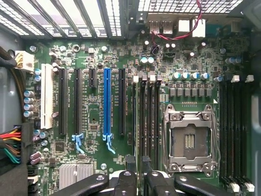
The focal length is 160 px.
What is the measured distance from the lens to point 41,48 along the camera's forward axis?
0.228 m

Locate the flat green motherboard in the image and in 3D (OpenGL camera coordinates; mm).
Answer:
[94,118], at (-51, -27, -228)

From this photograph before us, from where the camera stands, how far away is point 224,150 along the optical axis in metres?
0.228

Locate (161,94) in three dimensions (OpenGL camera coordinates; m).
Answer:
(0.045, 0.008, -0.231)

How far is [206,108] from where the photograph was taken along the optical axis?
23.2cm

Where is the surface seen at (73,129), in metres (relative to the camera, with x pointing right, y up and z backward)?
(-0.081, -0.042, -0.227)

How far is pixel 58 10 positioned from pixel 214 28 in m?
0.204

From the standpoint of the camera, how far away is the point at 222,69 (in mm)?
234

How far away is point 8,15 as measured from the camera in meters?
0.166

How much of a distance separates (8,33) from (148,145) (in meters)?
0.237

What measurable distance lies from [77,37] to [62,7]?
2.82 inches

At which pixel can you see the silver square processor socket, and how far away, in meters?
(189, 139), 0.229 meters

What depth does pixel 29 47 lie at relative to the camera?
0.742 feet

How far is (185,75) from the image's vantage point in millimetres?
225

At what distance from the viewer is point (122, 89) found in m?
0.224

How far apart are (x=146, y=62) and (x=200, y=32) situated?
0.255ft
